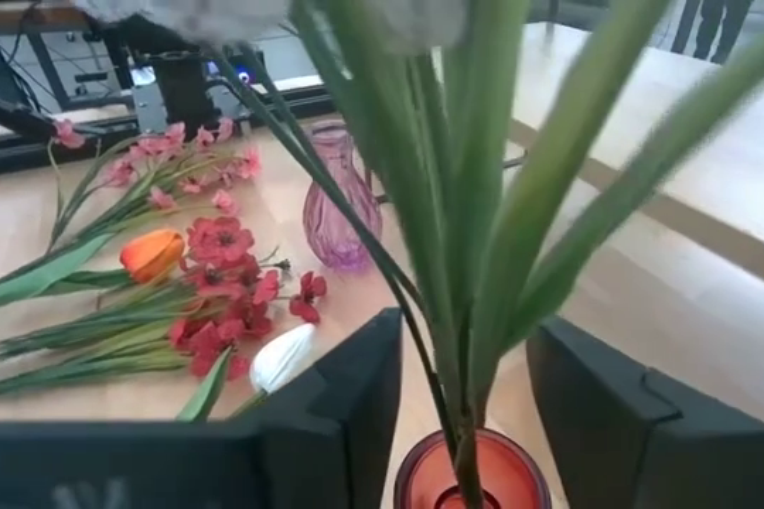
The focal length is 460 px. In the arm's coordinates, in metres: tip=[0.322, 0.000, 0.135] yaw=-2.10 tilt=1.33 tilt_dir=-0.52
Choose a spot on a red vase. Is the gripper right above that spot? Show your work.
Red vase: at (515, 488)
Where the gripper would land: (468, 329)
Offset right in the image ≈ 0.014 m
Offset up in the image ≈ -0.012 m
Image right, in the arm's axes = (cos(yaw), sin(yaw)) = (cos(-2.10), sin(-2.10)) = (-0.505, -0.863)
Image up, in the arm's axes = (-sin(yaw), cos(yaw)) = (0.863, -0.505)
Move = offset right × image right + offset up × image up = 0.014 × (-0.505, -0.863) + (-0.012) × (0.863, -0.505) = (-0.017, -0.006) m
Target = tip + move = (0.322, 0.000) + (-0.017, -0.006) = (0.305, -0.006) m
Distance to move = √((-0.017)² + (-0.006)²) = 0.018 m
Lined up (within 0.02 m)? 0.018 < 0.02, so yes
